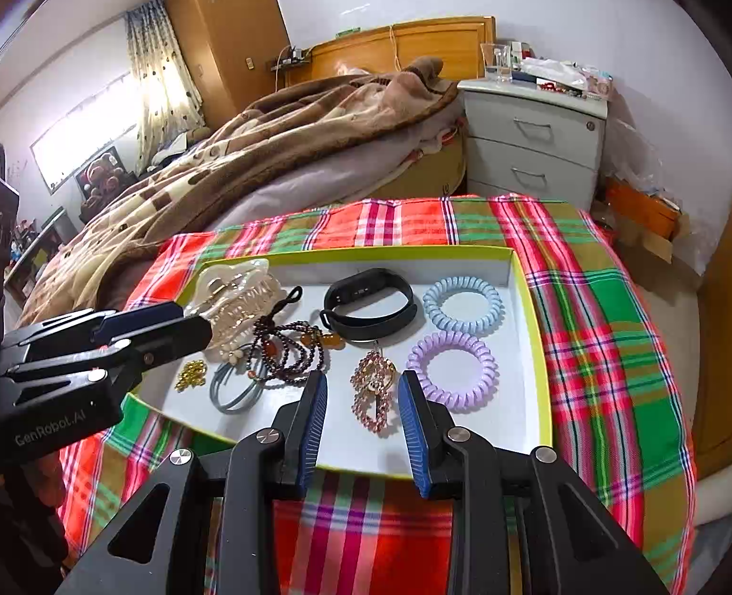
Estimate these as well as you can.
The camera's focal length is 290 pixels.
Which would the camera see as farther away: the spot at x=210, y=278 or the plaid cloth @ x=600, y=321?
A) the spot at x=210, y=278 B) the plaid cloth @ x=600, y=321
A) the spot at x=210, y=278
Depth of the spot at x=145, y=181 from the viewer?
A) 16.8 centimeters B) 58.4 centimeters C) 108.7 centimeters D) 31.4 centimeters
C) 108.7 centimeters
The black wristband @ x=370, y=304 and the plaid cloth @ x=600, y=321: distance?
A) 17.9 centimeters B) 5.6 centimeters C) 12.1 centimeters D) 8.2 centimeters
A) 17.9 centimeters
